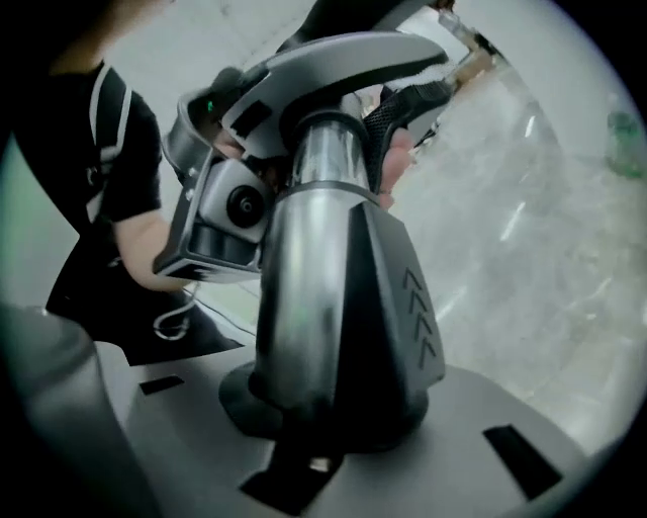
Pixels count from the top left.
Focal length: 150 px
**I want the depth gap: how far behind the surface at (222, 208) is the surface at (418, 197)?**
Something like 966 mm.

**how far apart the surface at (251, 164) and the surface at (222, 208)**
About 56 mm.

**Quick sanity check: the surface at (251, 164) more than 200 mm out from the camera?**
nope

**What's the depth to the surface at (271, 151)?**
It's roughly 96 mm from the lens.

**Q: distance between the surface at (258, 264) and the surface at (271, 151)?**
Looks like 84 mm.

